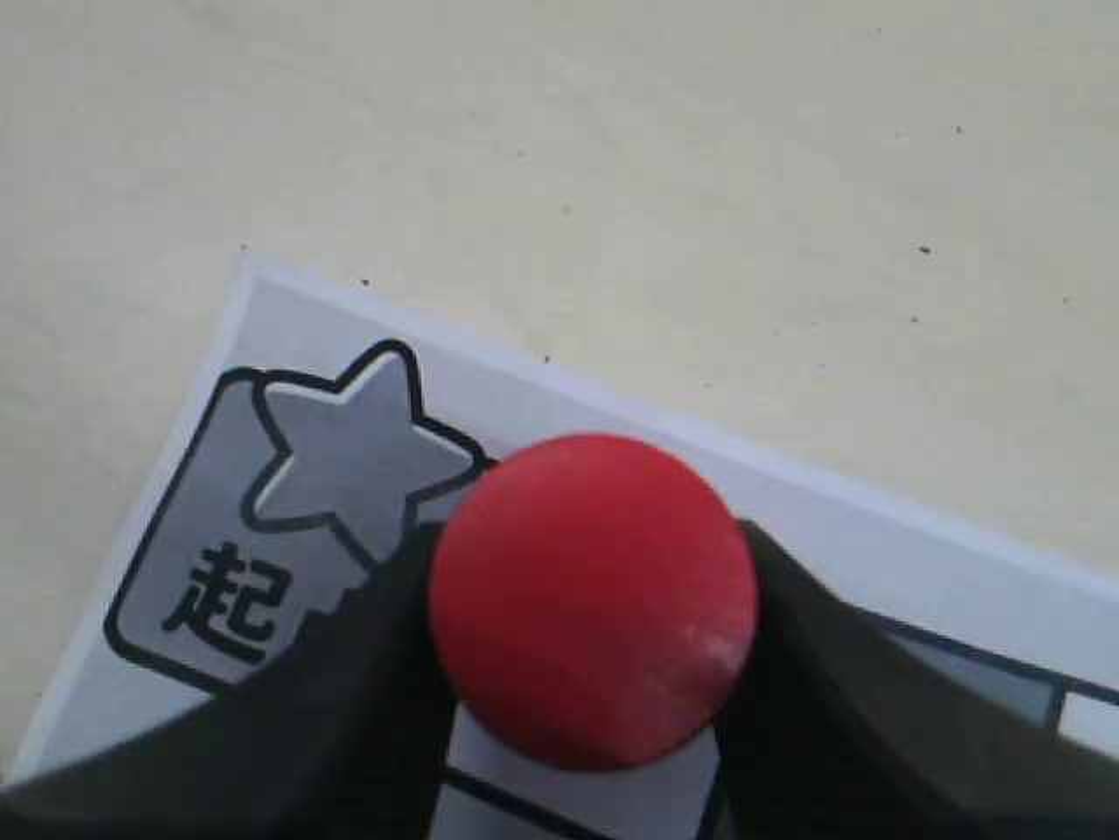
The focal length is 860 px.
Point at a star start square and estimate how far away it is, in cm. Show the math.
Pixel: (331, 510)
Opposite edges: (105, 633), (419, 375)
Apparent size = √((419 − 105)² + (633 − 375)²) = 406 px
Real size ≈ 6.4 cm
Distance = focal length × real size / apparent size = 860 × 6.4 / 406 = 13.6 cm
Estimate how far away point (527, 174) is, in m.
0.157
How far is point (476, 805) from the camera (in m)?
0.134
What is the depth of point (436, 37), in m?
0.163
